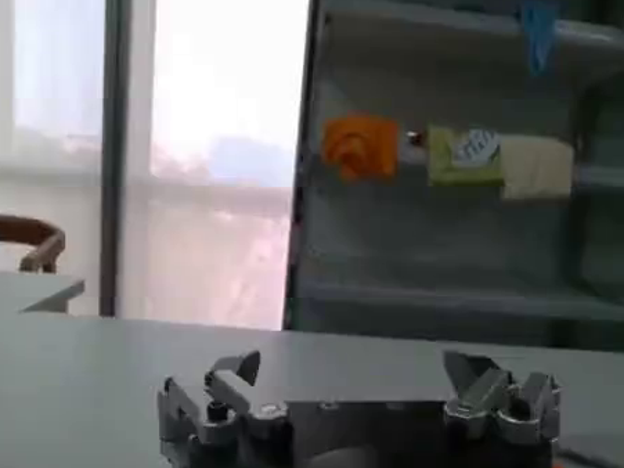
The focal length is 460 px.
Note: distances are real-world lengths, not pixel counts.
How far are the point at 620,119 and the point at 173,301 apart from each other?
1626mm

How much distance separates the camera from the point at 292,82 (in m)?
1.644

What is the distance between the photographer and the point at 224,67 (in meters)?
1.661

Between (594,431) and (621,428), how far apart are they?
0.119 feet

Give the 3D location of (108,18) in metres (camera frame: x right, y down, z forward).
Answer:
(-0.725, -0.767, 1.666)

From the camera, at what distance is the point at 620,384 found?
0.529m

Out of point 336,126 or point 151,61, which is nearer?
point 336,126

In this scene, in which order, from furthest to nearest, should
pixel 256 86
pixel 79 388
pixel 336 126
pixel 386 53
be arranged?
pixel 256 86
pixel 386 53
pixel 336 126
pixel 79 388

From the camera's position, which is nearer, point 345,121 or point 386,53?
point 345,121

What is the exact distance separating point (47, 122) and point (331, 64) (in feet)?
3.496

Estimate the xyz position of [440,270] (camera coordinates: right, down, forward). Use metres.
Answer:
(0.406, 0.116, 1.427)

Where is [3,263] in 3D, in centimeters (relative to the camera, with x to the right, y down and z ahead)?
(-114.1, 11.1, 171.1)

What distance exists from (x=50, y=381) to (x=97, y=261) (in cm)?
145.0

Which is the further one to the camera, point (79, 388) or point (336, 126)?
point (336, 126)

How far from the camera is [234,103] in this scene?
1670 millimetres

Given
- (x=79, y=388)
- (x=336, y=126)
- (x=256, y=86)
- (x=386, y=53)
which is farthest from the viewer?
(x=256, y=86)

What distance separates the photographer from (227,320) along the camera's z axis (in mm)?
1758

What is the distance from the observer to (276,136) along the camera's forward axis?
1.671 meters

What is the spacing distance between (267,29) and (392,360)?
4.650 feet

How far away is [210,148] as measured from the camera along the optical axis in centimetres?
169.4

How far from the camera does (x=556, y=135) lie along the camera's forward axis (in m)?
1.539

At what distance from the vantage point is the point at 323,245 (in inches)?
60.15

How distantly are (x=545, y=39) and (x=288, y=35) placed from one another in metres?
0.861
